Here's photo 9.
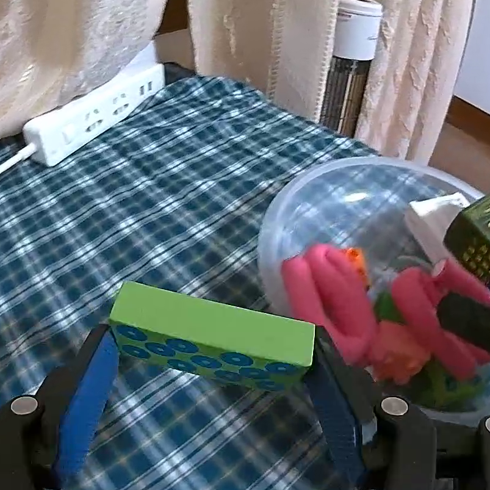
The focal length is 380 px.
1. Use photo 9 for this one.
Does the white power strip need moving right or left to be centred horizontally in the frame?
right
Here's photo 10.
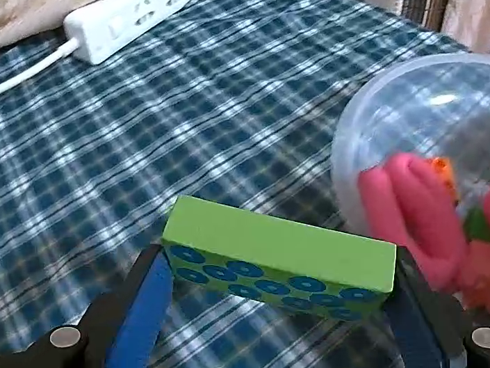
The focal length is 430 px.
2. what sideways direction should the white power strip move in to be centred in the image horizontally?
right
